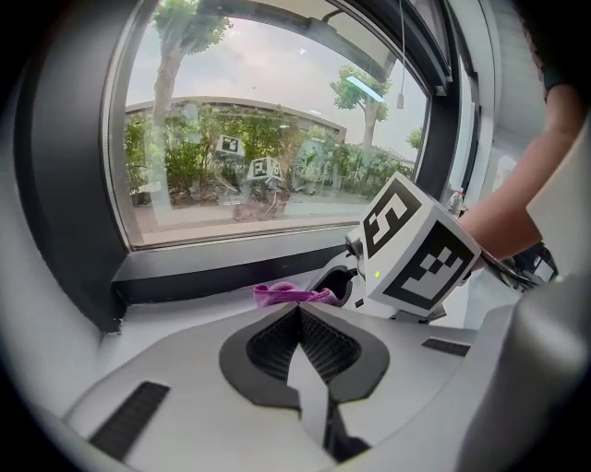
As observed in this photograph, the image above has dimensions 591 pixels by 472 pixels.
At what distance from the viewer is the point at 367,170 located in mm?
349

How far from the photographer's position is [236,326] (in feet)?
0.203

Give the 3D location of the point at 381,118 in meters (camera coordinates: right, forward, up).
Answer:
(0.237, 0.284, 0.324)

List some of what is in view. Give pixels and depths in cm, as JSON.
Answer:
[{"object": "cloth", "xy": [287, 295], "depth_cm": 14.2}]

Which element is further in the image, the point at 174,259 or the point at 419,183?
the point at 419,183

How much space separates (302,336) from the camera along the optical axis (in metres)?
0.094

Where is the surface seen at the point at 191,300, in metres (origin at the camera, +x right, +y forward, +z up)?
(-0.158, 0.169, -0.099)

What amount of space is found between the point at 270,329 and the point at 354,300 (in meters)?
0.089

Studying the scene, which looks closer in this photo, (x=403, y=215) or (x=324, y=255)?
(x=403, y=215)

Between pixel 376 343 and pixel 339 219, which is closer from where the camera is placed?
pixel 376 343

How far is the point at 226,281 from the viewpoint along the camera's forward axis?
18.7 centimetres

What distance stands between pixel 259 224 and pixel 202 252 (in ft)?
0.392

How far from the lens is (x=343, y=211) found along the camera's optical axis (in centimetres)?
37.3

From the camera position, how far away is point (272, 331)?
6.7cm

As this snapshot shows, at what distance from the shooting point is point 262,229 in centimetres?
27.1

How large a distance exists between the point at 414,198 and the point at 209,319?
248 millimetres

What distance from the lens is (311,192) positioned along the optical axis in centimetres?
30.4

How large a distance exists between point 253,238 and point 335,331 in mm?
213
